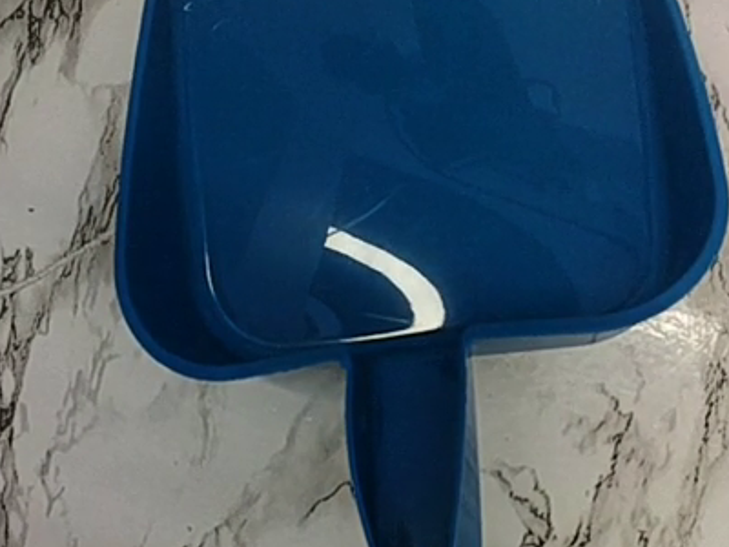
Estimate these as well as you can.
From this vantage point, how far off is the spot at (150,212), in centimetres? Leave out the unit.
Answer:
12.5
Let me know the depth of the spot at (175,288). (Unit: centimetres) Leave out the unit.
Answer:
12.8
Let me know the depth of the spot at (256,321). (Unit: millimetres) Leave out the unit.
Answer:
133
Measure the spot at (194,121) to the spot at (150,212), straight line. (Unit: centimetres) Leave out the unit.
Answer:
2.8
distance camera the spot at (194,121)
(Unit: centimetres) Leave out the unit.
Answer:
14.1
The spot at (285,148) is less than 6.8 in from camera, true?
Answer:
Yes.
